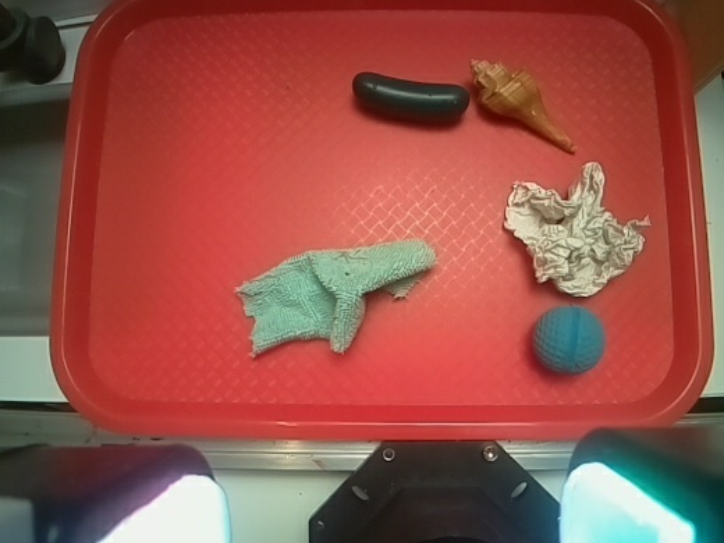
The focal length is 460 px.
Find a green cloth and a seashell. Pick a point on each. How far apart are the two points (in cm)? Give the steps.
Green cloth: pixel (334, 295), depth ≈ 27.2 cm
Seashell: pixel (517, 99), depth ≈ 26.8 cm
Difference in the image plane ≈ 15.9 cm
Depth difference = 27.2 − 26.8 = 0.4 cm
Distance = √(difference in the image plane² + depth difference²) = √(15.9² + 0.4²) = 15.9 cm
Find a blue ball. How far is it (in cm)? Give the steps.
Position in the image: (568, 340)
Opposite edges: (533, 339), (604, 339)
Size in the image = 604 − 533 = 71 px
True size ≈ 4.0 cm
Distance from the camera = focal length × true size ÷ size in the image = 460 × 4.0 ÷ 71 = 25.9 cm
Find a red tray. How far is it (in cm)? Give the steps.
Position in the image: (167, 408)
Opposite edges: (60, 207), (701, 207)
Size in the image = 701 − 60 = 641 px
True size ≈ 40.1 cm
Distance from the camera = focal length × true size ÷ size in the image = 460 × 40.1 ÷ 641 = 28.8 cm
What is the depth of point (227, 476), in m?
0.277
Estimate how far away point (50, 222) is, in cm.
29.9
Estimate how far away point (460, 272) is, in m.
0.282
